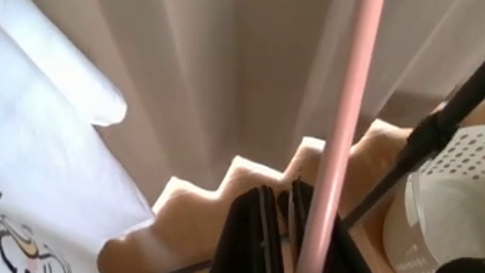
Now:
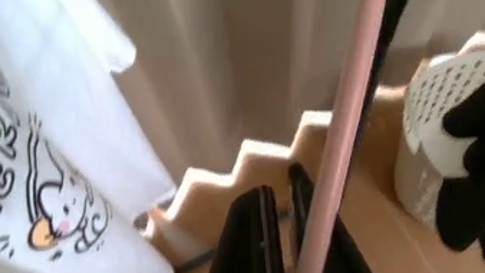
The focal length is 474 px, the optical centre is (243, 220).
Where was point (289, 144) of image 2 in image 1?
[283, 168]
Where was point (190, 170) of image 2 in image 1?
[172, 180]
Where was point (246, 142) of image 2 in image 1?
[237, 159]
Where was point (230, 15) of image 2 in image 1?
[243, 52]
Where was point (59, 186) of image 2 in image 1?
out of view
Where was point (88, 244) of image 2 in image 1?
out of view
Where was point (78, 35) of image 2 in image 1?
[57, 99]
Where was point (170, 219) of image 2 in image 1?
[145, 224]
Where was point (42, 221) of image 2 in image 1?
out of view
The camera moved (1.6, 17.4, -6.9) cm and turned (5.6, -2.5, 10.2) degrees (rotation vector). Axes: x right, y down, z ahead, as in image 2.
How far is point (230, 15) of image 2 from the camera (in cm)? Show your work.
In image 1: (243, 52)
Lens distortion: small
Without the rotation = (243, 52) rotated by (-5.6, 2.5, -10.2) degrees = (238, 103)
Parallax in y = 103 - 15 = 88 px
Pixels from centre = 103 - 220 = -117 px
Depth = (focal length * move down - pixels from centre * move ahead) / parallax = (474 * 17.4 - (-117) * (-6.9)) / 88 = (8247.6 - 807.3) / 88 = 7440.3 / 88 = 84.5 cm
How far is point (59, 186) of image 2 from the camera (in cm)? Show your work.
In image 1: out of view, so can't triangulate
Depth by eye ≈ 49.8 cm
